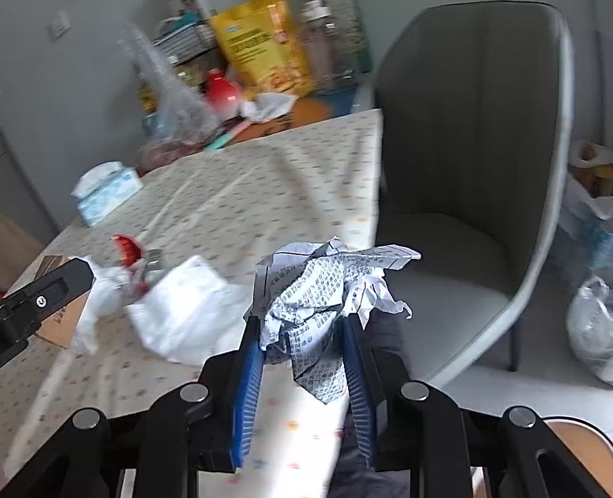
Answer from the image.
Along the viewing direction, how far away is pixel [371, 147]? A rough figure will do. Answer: 49 centimeters
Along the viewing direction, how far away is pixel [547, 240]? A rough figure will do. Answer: 48 centimeters
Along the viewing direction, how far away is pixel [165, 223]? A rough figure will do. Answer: 51 centimeters
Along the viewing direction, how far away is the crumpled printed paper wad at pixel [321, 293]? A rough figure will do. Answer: 11 centimeters
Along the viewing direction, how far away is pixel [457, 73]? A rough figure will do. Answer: 60 centimeters
